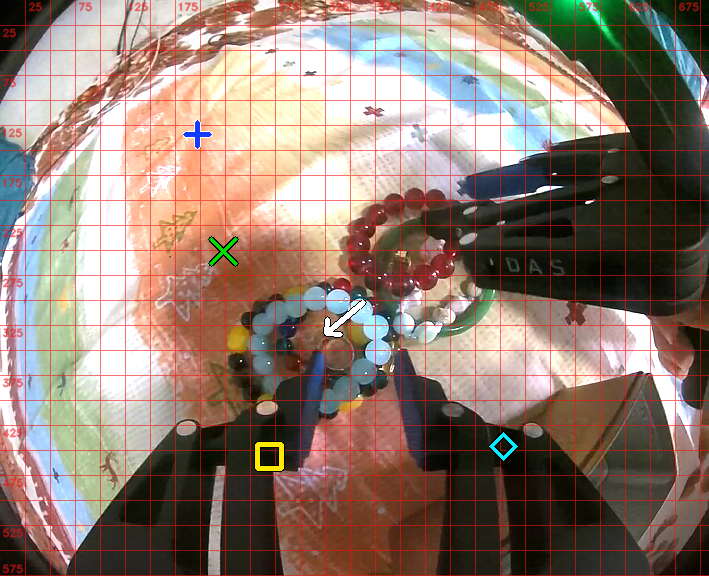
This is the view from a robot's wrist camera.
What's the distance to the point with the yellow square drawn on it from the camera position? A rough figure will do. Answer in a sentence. The point with the yellow square drawn on it appears at a camera distance of 0.06 meters.
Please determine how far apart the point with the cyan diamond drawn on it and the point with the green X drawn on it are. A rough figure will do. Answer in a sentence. The straight-line distance between the point with the cyan diamond drawn on it and the point with the green X drawn on it is 0.16 meters.
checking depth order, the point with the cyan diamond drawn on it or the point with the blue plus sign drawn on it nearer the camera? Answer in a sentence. In the depth comparison of the point with the cyan diamond drawn on it and the point with the blue plus sign drawn on it, the closer one is the point with the cyan diamond drawn on it.
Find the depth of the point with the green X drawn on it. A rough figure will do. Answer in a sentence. The z-distance from the camera to the point with the green X drawn on it is 0.14 meters.
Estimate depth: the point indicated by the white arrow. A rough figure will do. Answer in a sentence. The point indicated by the white arrow sits 0.14 meters from the camera.
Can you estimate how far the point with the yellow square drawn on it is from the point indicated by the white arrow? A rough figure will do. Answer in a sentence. The real-world distance between the point indicated by the white arrow and the point with the yellow square drawn on it is approximately 0.08 meters.
